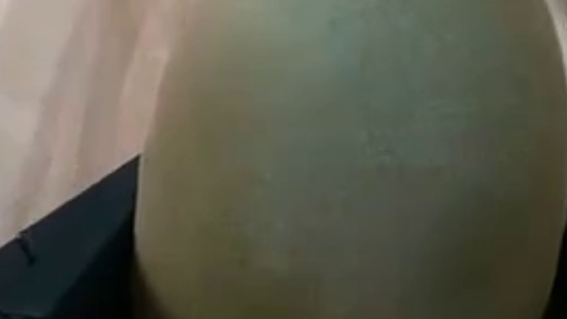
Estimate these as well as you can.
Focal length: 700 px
The distance from the camera to the brown kiwi @ 351,168 is 0.070m.
Looking at point 28,84 and point 542,242, the one further back is point 28,84.
In camera coordinates, point 110,217 has a depth of 0.082m.
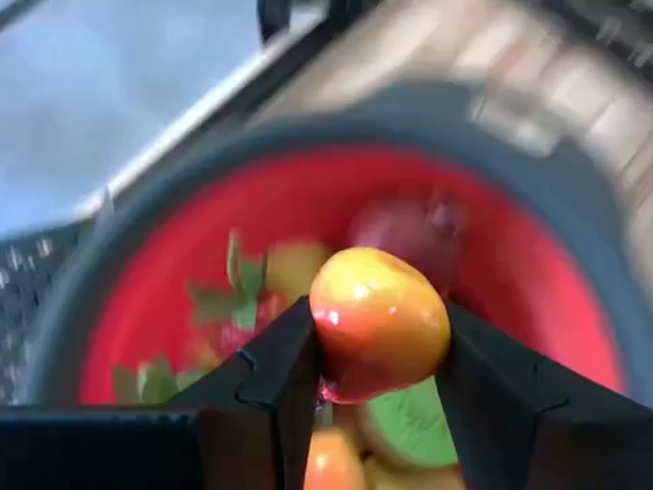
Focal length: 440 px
The distance from the camera to the red blush @ 380,320 is 0.086m.
Looking at point 172,215 and point 53,85, the one further back is point 53,85.
In camera coordinates, point 430,253 has a depth of 0.153m.
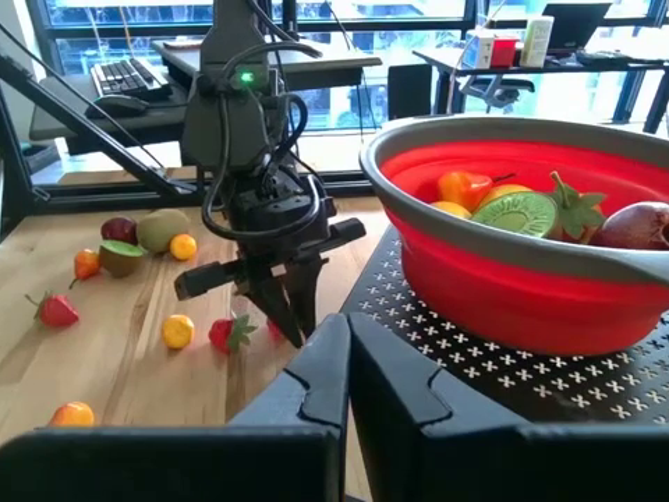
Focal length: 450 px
The distance from the camera to the small red toy berry @ 223,332 is 0.416m.
Looking at point 187,336 and point 346,110, the one further back is point 346,110.
In camera coordinates, point 431,99 has a depth of 3.472m.
